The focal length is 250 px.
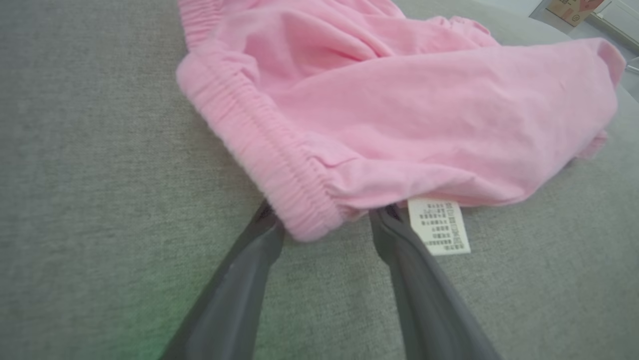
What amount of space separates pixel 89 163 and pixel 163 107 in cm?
3.9

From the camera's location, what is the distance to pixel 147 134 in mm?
106

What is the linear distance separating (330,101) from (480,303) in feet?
0.39

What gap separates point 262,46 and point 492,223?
152mm

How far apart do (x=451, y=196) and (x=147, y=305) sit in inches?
5.08

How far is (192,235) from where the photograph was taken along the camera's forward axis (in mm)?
93

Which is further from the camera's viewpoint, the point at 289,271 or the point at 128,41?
the point at 128,41

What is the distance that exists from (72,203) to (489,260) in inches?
7.44

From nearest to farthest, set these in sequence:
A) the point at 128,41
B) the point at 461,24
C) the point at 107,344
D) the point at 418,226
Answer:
1. the point at 107,344
2. the point at 418,226
3. the point at 128,41
4. the point at 461,24

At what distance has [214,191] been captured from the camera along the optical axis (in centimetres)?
10.3

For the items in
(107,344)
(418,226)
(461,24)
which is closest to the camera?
(107,344)

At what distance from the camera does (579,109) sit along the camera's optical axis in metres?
0.14

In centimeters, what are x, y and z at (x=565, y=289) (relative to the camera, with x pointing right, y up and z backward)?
(14.5, -6.9, -13.3)

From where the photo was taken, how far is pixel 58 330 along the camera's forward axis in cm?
7.1

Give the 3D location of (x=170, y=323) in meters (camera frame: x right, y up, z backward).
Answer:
(-0.049, -0.052, -0.080)

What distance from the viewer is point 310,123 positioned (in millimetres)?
108

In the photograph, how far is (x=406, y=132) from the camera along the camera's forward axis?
0.372 ft

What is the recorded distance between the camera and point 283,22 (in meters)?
0.10

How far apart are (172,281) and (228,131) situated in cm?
5.7

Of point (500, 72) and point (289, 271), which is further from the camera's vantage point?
point (500, 72)

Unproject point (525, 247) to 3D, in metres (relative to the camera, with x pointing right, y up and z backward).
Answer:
(0.121, -0.044, -0.136)

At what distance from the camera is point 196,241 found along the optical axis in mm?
93

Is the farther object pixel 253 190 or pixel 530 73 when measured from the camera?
pixel 530 73
